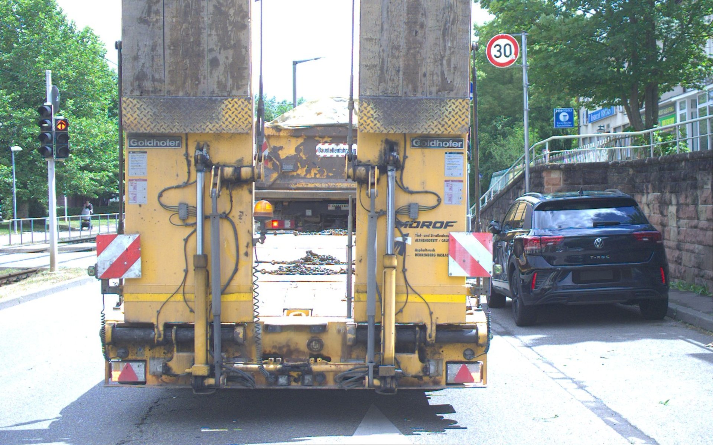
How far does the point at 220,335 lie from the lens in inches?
325

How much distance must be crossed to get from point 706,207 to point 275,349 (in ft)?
32.1

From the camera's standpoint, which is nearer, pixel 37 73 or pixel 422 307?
pixel 422 307

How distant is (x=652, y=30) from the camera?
24.0m

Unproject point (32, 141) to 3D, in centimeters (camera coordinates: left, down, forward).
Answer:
(1611, -380, 6368)

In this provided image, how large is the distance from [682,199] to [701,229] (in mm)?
1005

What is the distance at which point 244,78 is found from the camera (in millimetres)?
8086

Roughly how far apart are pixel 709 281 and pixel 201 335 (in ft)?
33.7

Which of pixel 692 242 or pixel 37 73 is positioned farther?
pixel 37 73

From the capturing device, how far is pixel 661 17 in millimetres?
23785

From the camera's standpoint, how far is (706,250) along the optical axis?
55.2 feet

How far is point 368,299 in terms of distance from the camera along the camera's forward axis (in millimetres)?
8255

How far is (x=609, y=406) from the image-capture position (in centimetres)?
935

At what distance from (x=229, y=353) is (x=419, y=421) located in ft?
4.84

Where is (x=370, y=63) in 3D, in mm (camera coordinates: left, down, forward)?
(-101, -979, 8112)

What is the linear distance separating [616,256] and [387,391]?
673 centimetres

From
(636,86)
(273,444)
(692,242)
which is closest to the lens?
(273,444)

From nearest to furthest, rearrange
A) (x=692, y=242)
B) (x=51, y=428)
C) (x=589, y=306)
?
(x=51, y=428), (x=589, y=306), (x=692, y=242)

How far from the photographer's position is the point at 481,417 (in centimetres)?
878

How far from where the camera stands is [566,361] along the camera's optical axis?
11.9 m

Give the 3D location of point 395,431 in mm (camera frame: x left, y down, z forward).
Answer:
(-273, 1403, 8417)

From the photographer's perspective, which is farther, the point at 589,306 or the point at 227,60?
the point at 589,306

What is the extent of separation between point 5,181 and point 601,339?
155 feet
